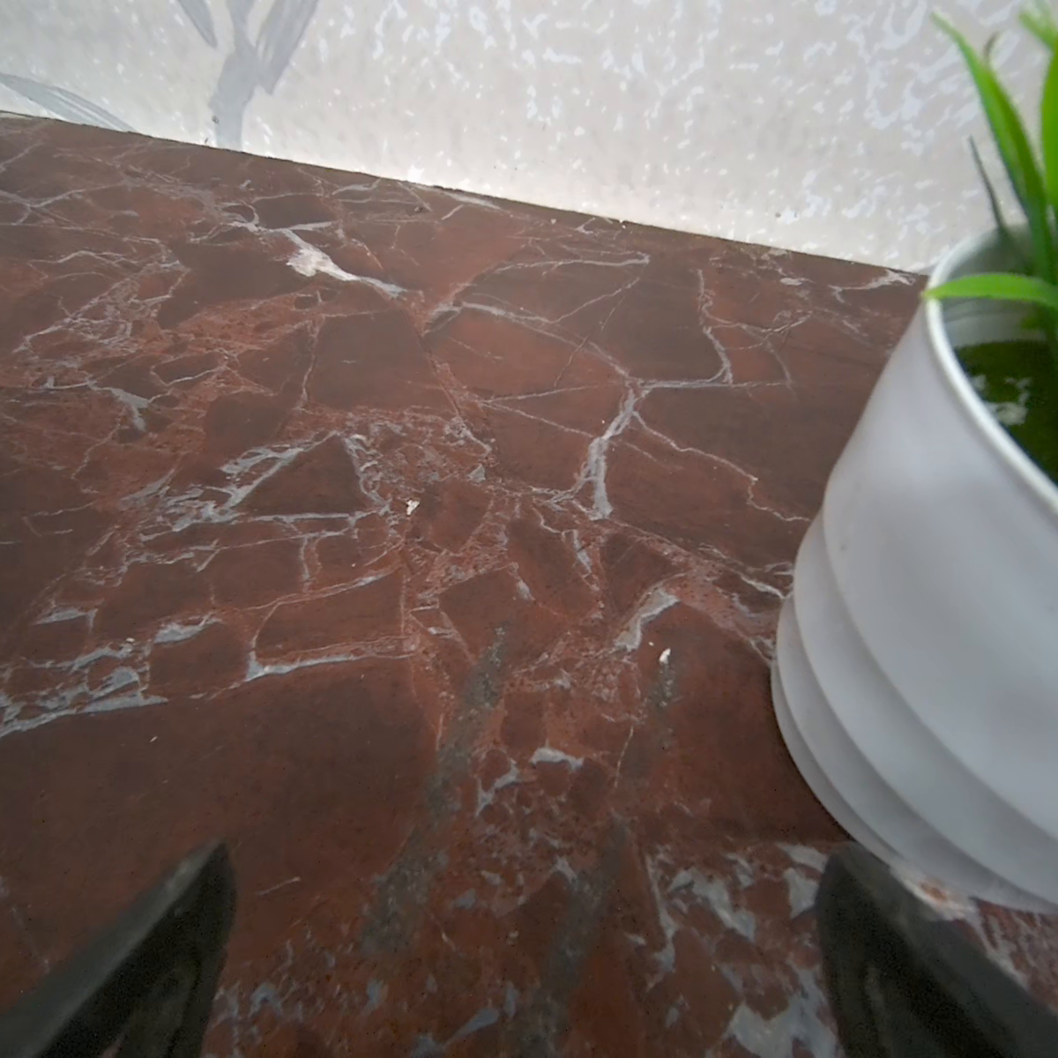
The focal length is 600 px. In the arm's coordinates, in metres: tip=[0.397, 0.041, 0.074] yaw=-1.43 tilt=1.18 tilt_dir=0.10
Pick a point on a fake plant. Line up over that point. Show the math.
Fake plant: pixel (977, 642)
Spot straight below the gripper: (499, 942)
Offset right in the picture ≈ 0.073 m
Offset up in the picture ≈ 0.027 m
Picture right, in the arm's axes = (cos(yaw), sin(yaw)) = (cos(-1.43), sin(-1.43)) = (0.140, -0.990)
Picture up, in the arm's axes = (-sin(yaw), cos(yaw)) = (0.990, 0.140)
Move = offset right · picture right + offset up · picture up = 0.073 · (0.140, -0.990) + 0.027 · (0.990, 0.140) = (0.037, -0.068) m
Goal = tip + move = (0.397, 0.041) + (0.037, -0.068) = (0.434, -0.027) m
Distance to move = √(0.037² + (-0.068)²) = 0.077 m
Lined up before the move (within 0.02 m)? 0.077 ≥ 0.02, so no
